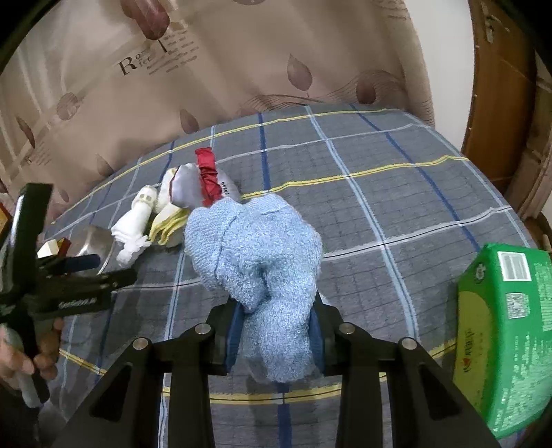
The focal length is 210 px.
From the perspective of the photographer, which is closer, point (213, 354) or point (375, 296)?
point (213, 354)

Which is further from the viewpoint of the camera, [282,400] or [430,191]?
[430,191]

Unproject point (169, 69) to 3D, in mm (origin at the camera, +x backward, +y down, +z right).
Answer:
(-294, -334, -215)

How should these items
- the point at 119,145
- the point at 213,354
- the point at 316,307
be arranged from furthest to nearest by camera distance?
the point at 119,145 → the point at 316,307 → the point at 213,354

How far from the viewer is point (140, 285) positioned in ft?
0.680

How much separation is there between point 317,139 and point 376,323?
29.1 centimetres

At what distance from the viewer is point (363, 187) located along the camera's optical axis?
22.9cm

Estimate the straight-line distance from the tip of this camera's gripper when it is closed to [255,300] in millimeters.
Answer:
29

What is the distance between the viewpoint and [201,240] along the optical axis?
0.099 metres

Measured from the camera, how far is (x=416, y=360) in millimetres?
53

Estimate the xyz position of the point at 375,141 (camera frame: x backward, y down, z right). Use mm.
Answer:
(-288, -146, 159)

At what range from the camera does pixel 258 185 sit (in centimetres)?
27.1

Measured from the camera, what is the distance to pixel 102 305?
0.415 feet

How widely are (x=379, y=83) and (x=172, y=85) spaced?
0.470 metres

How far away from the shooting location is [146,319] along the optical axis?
17.7cm

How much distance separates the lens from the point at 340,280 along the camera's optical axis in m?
0.165

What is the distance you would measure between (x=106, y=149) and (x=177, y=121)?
0.730ft

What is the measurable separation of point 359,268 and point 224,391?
0.146 meters

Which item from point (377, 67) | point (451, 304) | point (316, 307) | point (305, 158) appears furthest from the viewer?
point (377, 67)

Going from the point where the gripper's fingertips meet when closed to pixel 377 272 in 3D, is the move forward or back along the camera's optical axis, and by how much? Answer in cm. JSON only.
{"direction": "forward", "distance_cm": 3.2}

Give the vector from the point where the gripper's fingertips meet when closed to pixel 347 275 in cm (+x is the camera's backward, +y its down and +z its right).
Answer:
(-3.7, -0.2, 5.9)

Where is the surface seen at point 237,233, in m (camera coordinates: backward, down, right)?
(-0.100, 0.000, -0.018)

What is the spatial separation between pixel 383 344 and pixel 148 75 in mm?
549

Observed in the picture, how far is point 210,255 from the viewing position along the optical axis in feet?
0.323

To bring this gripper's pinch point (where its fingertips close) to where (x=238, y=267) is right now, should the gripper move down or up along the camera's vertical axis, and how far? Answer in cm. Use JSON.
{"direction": "up", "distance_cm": 2.1}

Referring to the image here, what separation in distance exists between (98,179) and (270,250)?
0.646 meters

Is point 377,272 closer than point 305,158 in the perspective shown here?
Yes
